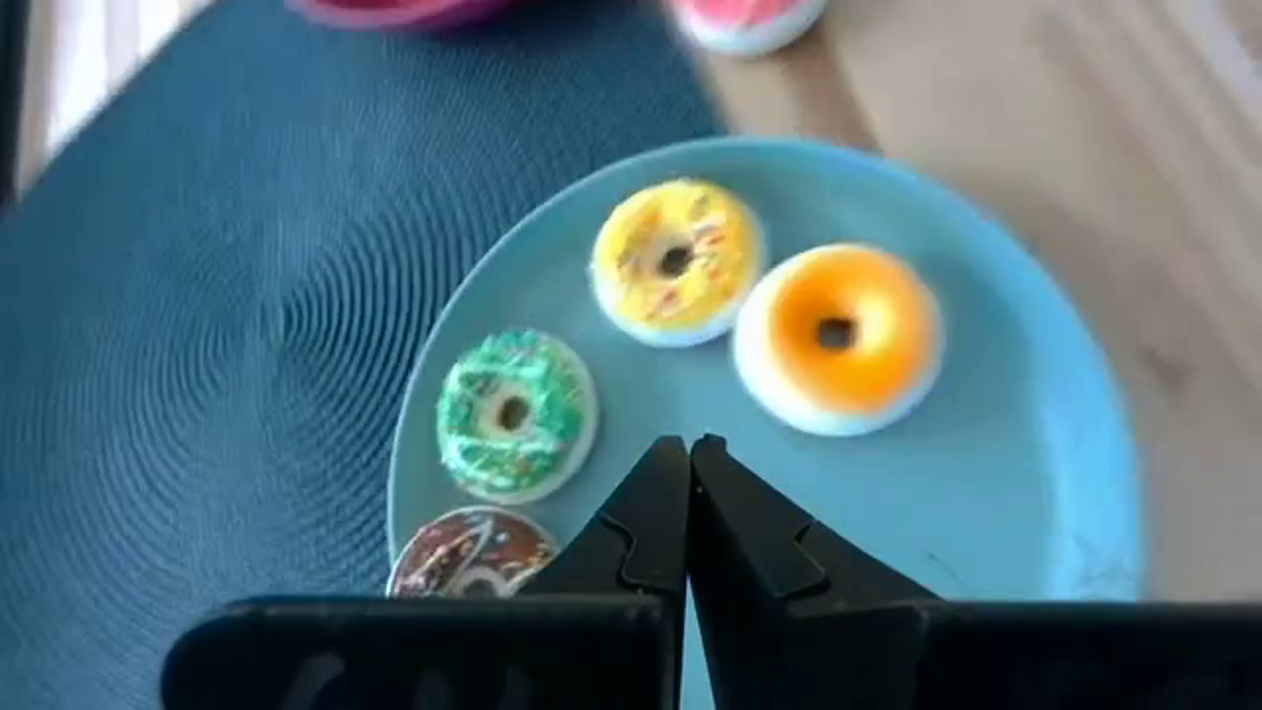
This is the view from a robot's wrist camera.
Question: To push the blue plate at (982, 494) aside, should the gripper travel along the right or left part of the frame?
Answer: Right

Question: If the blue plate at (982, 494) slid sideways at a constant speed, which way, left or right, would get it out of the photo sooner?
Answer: Right

